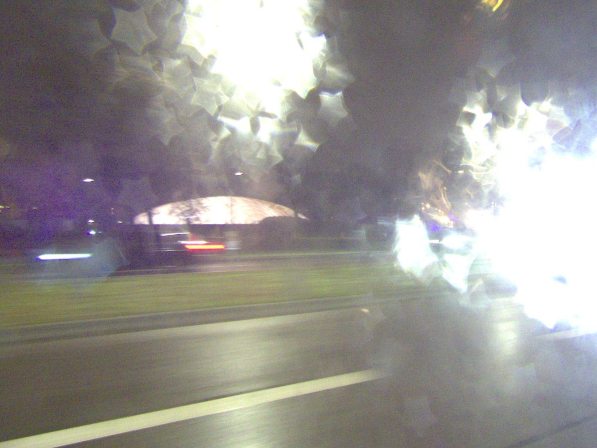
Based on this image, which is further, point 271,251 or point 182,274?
point 271,251

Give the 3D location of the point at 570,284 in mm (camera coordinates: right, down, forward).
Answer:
(6355, 1354, 9850)

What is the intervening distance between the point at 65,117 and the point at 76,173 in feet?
10.6

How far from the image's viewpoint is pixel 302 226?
251 ft

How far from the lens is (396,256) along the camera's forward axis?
13.5m

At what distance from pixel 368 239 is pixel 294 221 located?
41872mm

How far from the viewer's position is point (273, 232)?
31.4 metres

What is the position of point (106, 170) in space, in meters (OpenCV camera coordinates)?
(-8.57, -2.33, 20.59)

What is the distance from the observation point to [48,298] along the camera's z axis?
7.47 metres

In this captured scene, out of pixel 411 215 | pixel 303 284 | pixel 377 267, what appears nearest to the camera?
pixel 303 284

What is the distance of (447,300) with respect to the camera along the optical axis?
8.02 meters

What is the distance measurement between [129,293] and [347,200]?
70.5 m

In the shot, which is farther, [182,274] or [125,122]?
[125,122]

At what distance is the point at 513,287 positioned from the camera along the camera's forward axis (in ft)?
30.4

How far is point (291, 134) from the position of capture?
7941cm

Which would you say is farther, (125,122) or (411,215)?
(411,215)

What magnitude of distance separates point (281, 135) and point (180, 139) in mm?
58884

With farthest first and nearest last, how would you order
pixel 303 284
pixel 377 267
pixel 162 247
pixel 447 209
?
pixel 447 209
pixel 162 247
pixel 377 267
pixel 303 284

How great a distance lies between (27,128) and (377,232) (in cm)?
2474

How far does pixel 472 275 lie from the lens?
982 centimetres

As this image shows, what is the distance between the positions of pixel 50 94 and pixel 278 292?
1754cm

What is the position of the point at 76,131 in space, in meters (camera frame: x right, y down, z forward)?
(-9.72, -3.89, 20.19)

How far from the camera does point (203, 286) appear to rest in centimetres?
855
